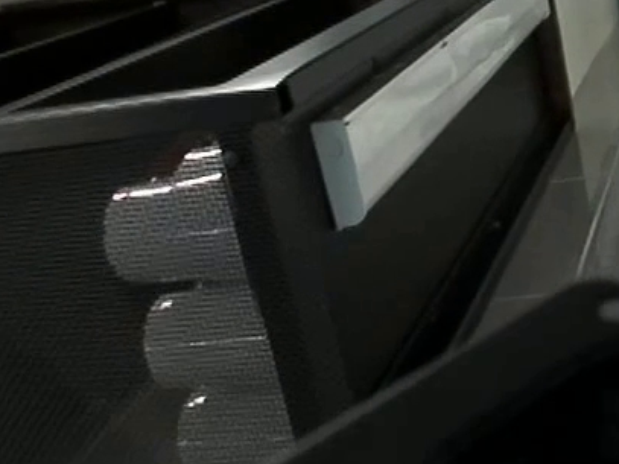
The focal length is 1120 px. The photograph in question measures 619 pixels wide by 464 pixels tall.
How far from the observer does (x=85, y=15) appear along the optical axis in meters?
2.104

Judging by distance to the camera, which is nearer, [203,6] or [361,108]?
[361,108]

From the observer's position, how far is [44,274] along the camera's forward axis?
90.4 cm

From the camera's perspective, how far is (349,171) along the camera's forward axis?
910mm

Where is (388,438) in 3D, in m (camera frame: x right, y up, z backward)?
(0.007, -0.018, -0.102)

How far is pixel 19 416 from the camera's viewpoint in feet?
3.157

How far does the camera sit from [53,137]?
855 millimetres

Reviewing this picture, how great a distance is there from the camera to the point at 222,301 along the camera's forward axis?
864mm

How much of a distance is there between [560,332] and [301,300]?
2.431 feet

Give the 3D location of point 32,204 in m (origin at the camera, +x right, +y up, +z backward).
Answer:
(-0.194, 0.023, -0.884)

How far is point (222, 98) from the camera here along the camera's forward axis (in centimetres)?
80.4

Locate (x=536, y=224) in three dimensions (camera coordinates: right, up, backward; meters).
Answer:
(0.302, 0.007, -1.492)

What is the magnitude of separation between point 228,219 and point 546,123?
116.6 cm

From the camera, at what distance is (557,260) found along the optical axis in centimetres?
134.8

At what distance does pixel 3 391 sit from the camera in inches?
37.68

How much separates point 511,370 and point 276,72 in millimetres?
764

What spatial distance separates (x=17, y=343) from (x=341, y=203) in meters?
0.261

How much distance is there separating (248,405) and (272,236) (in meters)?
0.143

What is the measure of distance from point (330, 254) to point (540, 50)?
1.142 meters
